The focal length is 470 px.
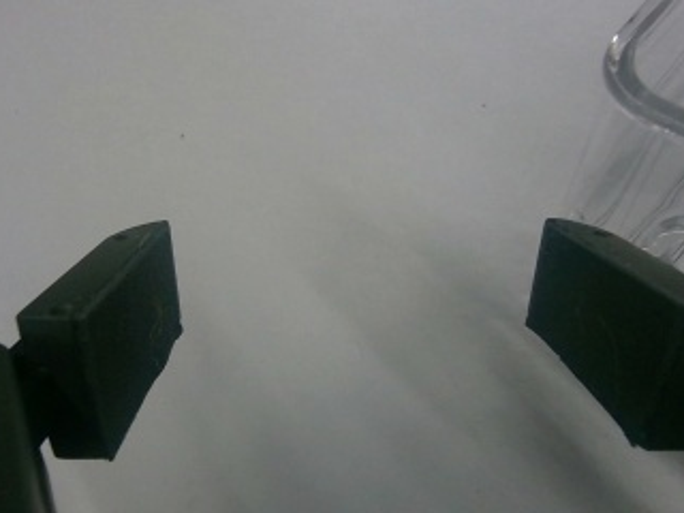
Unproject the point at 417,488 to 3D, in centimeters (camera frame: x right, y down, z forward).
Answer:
(1.9, 5.9, 11.8)

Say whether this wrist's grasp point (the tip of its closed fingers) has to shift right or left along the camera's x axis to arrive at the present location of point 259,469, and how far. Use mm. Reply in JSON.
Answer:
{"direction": "left", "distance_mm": 27}

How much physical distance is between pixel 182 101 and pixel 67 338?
145mm

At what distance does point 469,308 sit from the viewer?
0.427 feet

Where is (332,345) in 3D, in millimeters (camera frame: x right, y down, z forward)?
(-3, 26, 136)

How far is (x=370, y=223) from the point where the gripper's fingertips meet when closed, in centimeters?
3.8

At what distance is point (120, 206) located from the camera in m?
0.17

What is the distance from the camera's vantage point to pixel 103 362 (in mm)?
70

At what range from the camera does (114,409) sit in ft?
0.24

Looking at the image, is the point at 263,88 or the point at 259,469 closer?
the point at 259,469

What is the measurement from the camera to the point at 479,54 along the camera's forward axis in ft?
0.52

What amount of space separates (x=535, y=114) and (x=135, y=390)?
13.4cm

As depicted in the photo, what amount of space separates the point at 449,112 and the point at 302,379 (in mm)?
97

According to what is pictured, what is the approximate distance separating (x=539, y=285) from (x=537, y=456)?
46 millimetres

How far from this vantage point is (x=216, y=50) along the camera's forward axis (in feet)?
0.63

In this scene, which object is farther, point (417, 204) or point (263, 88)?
point (263, 88)

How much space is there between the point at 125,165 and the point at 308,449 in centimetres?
13.1

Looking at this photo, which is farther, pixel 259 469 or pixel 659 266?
pixel 259 469

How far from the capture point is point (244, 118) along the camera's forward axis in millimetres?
175

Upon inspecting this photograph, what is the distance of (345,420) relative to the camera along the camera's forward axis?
0.13m

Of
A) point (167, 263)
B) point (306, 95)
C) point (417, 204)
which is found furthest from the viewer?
point (306, 95)

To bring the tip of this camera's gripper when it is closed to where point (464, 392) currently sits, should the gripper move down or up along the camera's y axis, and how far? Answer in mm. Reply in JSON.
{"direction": "down", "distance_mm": 29}

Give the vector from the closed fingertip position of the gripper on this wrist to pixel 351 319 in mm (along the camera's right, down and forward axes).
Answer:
(-1, 12, 25)

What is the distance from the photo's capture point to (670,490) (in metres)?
0.11

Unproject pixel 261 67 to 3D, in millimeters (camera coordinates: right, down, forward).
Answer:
(-32, -75, 181)

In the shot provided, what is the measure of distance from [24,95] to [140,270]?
7.60 inches

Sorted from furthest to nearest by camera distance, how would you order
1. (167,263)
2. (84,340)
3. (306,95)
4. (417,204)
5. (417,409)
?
(306,95), (417,204), (417,409), (167,263), (84,340)
